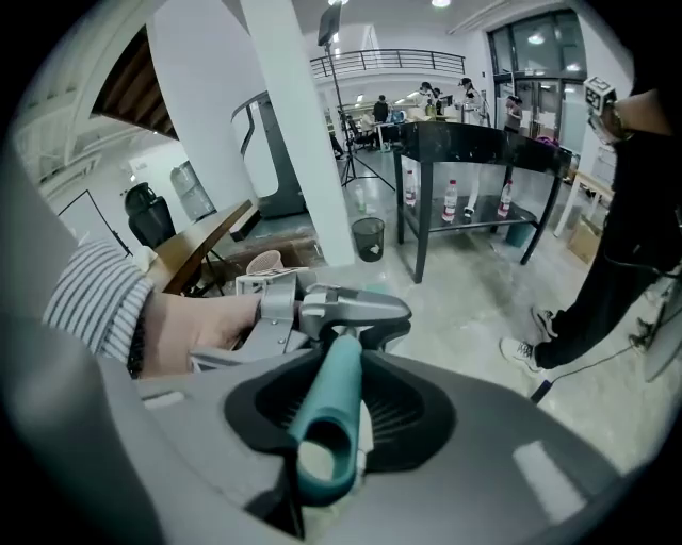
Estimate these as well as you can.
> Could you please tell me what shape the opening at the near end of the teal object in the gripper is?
Roughly round or oval
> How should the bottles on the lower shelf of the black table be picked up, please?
Grip one gently around the middle and keep it upright so that it doesn't get crushed or knock over its neighbours.
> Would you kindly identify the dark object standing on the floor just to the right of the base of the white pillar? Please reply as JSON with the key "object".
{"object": "waste bin"}
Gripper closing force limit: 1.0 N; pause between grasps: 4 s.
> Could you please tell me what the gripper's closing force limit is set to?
1.0 N
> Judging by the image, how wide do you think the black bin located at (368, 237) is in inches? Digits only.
8.2
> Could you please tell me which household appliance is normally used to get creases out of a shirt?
An iron
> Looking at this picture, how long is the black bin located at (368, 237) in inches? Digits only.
13.2
